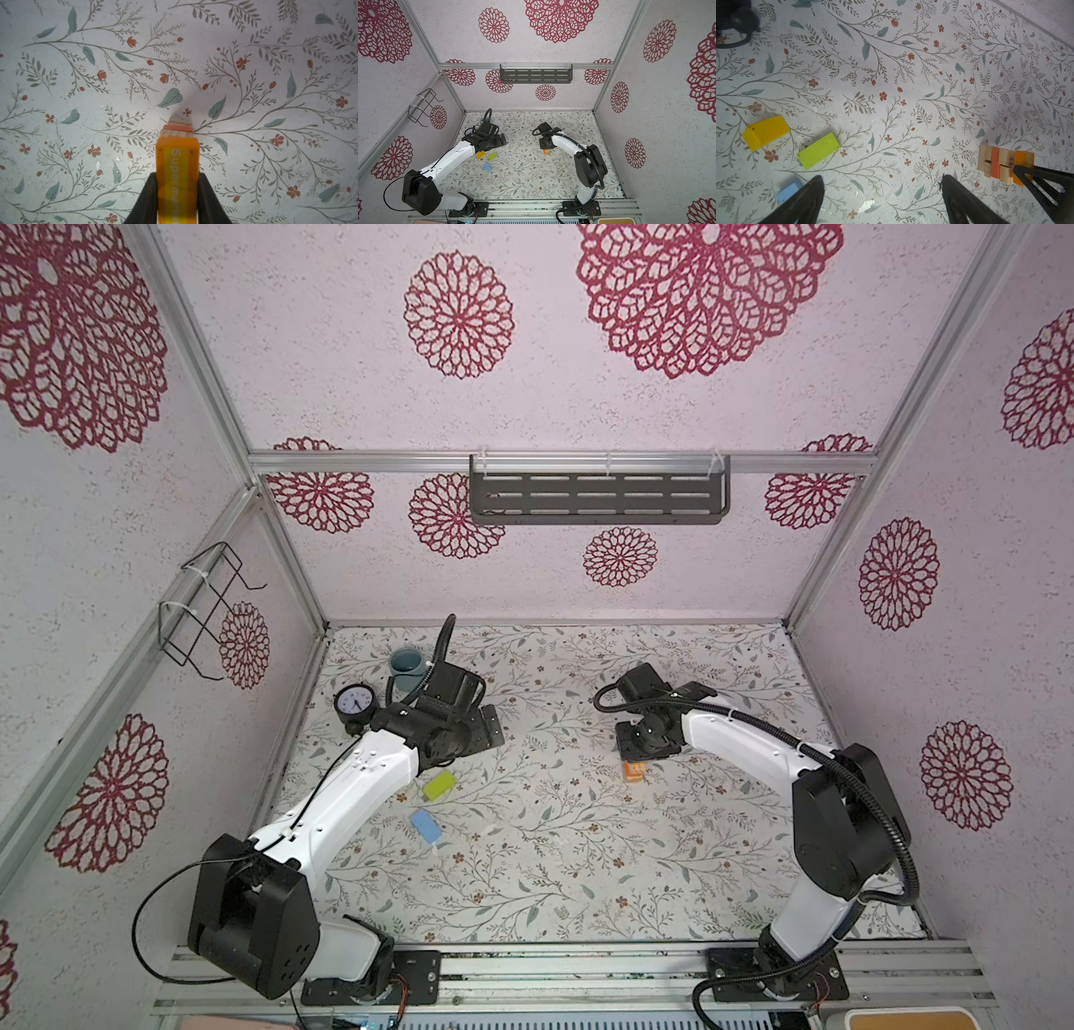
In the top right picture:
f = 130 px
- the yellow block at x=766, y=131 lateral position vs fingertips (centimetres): 17.0 to the left
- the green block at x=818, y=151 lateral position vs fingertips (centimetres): 10.5 to the left
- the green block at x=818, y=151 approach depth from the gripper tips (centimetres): 9.6
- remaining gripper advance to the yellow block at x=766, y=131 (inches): 3.6
